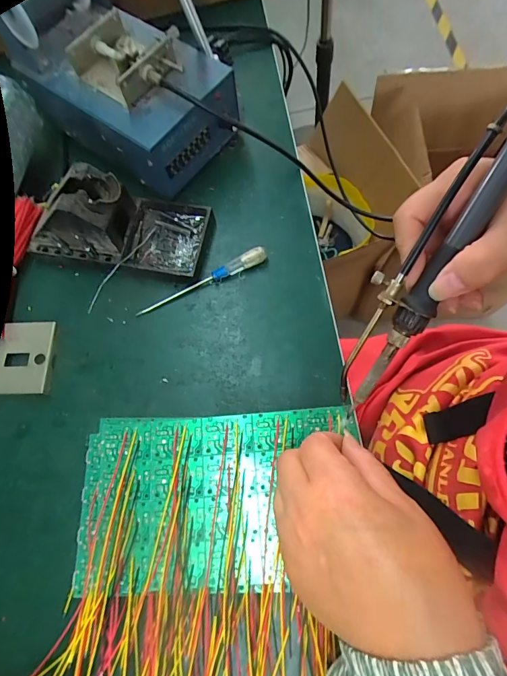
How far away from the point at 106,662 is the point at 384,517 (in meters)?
0.184

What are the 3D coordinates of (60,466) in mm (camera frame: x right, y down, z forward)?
(-153, 102, 302)

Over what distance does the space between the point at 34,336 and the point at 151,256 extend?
123 mm

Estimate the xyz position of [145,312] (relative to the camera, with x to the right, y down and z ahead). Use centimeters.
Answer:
(-9.6, -2.2, 33.8)

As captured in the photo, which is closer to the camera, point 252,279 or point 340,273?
point 252,279

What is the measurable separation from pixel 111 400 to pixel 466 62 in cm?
214.5

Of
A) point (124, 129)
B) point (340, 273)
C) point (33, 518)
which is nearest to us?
point (33, 518)

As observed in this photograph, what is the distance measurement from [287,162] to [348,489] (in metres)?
0.315

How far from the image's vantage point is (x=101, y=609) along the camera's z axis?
0.748 feet

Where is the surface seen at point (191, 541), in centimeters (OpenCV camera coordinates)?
(-3.9, 12.8, 23.8)

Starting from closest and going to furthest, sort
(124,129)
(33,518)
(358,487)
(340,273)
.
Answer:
(358,487) → (33,518) → (124,129) → (340,273)

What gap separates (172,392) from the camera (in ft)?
1.028

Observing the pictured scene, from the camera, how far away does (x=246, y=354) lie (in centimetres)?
32.0

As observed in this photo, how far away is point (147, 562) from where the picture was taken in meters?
0.237

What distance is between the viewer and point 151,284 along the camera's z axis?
34.6cm

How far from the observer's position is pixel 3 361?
12.65 inches

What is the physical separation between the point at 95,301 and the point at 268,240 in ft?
0.555

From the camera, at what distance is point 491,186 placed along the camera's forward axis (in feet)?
0.643

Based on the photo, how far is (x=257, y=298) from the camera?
0.339 metres

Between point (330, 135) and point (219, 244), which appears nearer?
point (219, 244)

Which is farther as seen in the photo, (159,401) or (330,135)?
(330,135)

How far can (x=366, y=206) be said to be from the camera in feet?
2.769

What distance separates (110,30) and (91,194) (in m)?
0.167
